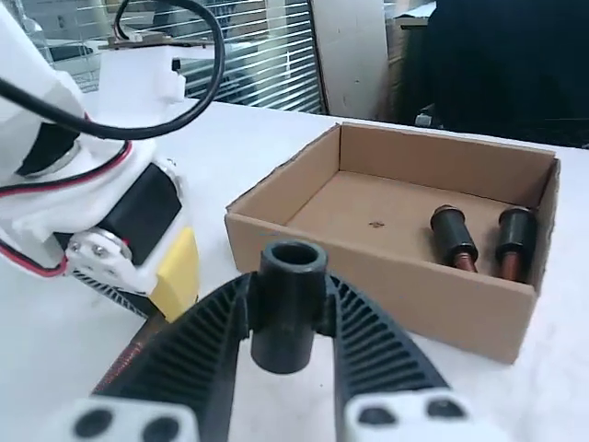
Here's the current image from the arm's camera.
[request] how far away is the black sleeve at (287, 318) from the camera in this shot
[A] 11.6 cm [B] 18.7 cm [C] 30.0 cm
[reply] [A]
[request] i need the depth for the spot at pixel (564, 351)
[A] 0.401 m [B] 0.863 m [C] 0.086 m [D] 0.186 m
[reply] [D]
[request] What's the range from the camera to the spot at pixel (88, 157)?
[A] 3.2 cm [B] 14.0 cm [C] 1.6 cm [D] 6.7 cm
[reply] [B]
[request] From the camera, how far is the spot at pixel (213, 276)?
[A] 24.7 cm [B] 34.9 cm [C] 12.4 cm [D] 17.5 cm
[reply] [A]
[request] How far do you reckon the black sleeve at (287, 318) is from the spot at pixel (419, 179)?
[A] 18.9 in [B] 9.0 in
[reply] [B]
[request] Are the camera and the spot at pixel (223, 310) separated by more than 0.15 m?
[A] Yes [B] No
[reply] [B]
